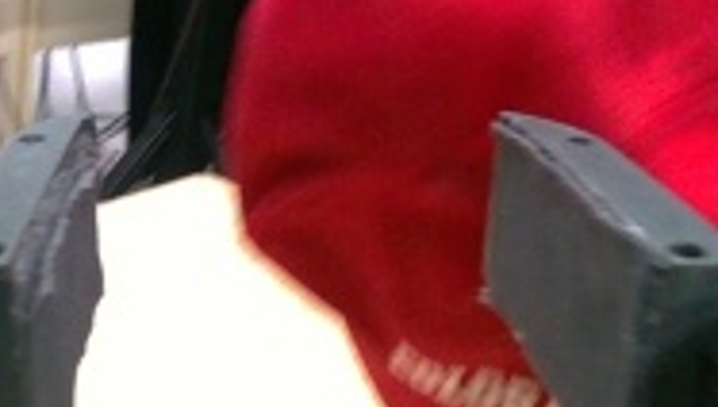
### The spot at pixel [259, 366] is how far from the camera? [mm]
549 millimeters

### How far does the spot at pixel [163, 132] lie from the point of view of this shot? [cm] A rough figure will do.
161 centimeters

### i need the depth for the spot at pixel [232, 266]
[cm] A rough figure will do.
64 centimeters

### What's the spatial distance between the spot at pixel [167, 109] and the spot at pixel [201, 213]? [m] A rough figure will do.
0.95 meters

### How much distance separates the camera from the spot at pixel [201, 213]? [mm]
706 millimeters

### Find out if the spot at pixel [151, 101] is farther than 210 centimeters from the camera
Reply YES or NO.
NO

